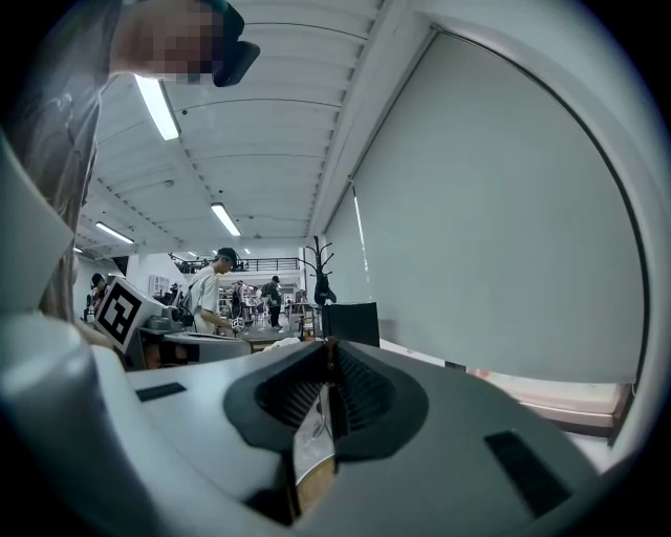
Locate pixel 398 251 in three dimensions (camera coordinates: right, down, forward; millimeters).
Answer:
(470, -112, 1132)

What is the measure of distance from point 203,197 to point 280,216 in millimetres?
1551

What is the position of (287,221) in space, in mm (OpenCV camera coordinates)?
(-1107, -1025, 3500)

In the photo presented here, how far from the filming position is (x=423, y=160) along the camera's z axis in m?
0.808

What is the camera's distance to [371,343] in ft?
3.318

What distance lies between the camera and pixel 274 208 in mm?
2905

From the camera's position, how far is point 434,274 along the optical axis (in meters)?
0.824

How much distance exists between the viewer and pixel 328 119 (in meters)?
1.347

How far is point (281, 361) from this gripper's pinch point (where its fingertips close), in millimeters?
39

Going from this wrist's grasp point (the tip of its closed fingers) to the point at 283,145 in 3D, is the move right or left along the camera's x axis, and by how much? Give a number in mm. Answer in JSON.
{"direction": "left", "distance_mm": 631}

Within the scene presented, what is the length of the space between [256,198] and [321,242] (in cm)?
164.7

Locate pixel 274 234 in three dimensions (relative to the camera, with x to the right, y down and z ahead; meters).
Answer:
(-1.643, -0.849, 4.025)

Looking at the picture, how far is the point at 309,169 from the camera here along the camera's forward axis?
2.080 metres

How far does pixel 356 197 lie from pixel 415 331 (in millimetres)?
1539

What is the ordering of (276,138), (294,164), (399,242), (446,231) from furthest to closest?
(294,164)
(276,138)
(399,242)
(446,231)

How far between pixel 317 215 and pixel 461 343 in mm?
2874

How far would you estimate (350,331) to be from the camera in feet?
3.236

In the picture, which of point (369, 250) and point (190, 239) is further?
point (190, 239)

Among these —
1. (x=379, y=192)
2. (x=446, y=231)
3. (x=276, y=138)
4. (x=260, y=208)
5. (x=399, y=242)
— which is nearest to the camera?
(x=446, y=231)

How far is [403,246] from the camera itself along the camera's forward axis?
42.72 inches

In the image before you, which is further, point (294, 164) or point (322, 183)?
point (322, 183)

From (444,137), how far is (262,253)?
4831 millimetres

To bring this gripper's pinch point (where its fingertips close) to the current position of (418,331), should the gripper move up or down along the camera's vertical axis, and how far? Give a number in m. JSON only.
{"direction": "down", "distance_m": 0.383}

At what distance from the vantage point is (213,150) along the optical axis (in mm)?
1404

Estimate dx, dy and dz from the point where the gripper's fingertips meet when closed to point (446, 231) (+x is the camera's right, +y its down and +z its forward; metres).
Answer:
(0.590, -0.238, 0.624)

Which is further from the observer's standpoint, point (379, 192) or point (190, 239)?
point (190, 239)

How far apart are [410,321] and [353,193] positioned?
1571 mm
